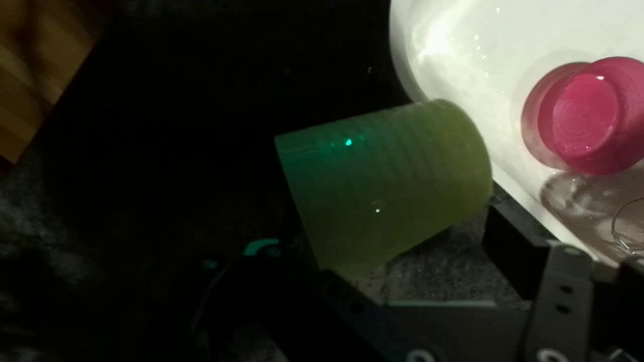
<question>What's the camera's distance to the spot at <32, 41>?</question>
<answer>approximately 1.036 m</answer>
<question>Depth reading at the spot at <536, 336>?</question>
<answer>approximately 0.074 m</answer>
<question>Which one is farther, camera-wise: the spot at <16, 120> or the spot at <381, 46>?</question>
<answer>the spot at <16, 120></answer>
